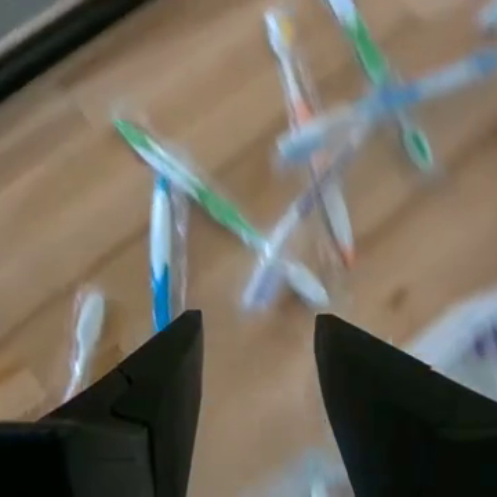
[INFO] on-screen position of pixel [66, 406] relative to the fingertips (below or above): below
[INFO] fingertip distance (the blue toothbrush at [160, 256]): 185 mm
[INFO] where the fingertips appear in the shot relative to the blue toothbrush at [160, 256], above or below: below
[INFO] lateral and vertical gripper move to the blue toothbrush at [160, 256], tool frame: left by 48 mm, down by 45 mm
